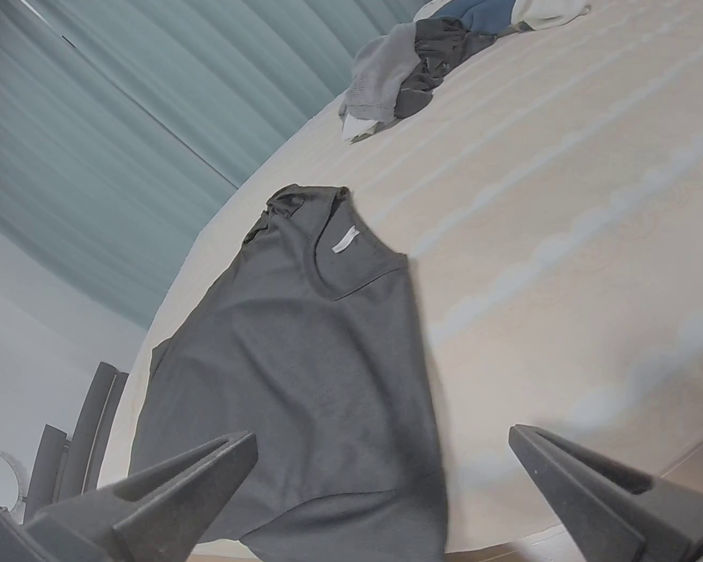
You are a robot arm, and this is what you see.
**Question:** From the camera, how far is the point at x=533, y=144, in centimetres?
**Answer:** Close to 18.3 centimetres.

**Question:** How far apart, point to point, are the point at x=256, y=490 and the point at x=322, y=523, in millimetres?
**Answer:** Roughly 69 millimetres in a straight line.

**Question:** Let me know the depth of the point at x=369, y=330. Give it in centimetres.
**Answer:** The depth is 18.7 centimetres.

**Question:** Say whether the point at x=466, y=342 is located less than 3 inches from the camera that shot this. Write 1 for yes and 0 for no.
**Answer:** 0

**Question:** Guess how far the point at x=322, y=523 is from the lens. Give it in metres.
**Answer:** Maybe 0.126 metres.

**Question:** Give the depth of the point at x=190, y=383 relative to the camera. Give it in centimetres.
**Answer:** The point at x=190, y=383 sits about 35.5 centimetres away.

